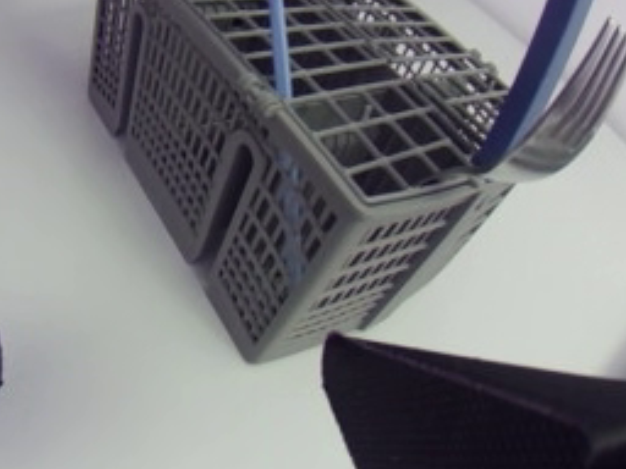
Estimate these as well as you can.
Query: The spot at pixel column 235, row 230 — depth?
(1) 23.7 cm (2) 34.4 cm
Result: 1
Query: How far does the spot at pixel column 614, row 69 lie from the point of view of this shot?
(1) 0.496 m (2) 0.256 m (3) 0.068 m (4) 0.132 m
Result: 4
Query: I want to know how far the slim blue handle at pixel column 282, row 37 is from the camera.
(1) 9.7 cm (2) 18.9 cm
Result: 2
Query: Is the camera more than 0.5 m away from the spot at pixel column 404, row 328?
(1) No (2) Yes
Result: 1
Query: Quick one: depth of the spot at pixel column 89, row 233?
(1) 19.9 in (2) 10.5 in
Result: 2
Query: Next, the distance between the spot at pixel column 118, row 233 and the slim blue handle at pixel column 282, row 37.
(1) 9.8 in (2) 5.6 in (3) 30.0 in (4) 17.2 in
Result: 2
